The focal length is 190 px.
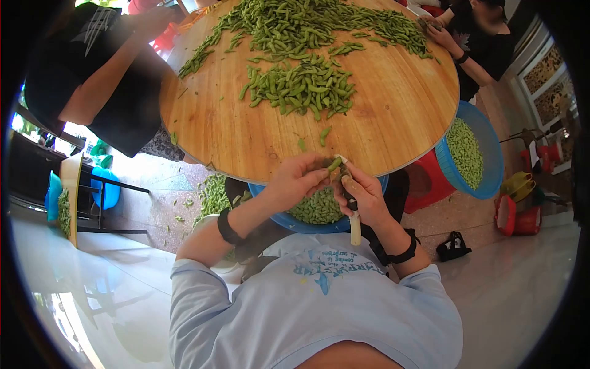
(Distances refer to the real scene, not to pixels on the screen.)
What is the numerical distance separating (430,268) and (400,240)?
10.2cm

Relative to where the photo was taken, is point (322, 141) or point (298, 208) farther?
point (298, 208)

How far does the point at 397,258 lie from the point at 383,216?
129 millimetres

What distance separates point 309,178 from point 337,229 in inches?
9.00

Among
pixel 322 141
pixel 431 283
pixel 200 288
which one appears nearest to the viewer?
pixel 200 288

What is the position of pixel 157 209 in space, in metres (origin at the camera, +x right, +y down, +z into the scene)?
(-1.164, 0.258, 1.226)

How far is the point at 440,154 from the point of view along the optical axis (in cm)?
54.7

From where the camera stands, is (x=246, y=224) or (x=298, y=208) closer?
(x=246, y=224)

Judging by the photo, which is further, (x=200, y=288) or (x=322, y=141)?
(x=322, y=141)

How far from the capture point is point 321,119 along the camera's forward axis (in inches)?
16.07

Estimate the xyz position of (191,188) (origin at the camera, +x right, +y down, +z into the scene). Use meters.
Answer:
(-0.770, 0.075, 1.217)

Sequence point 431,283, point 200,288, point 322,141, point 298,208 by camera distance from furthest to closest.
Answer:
point 298,208
point 322,141
point 431,283
point 200,288

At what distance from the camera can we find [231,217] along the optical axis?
295mm

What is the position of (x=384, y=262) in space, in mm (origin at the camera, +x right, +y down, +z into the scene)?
(198, 194, 371)

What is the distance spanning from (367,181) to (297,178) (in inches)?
4.55

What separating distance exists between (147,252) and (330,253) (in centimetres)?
166.1

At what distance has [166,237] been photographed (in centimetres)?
117.1

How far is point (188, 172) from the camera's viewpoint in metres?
1.246

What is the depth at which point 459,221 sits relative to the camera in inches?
37.28

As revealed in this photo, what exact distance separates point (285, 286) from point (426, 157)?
0.746m

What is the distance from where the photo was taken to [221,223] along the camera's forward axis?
0.951 feet

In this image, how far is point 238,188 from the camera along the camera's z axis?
57.5 centimetres

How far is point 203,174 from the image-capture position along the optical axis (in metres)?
1.234
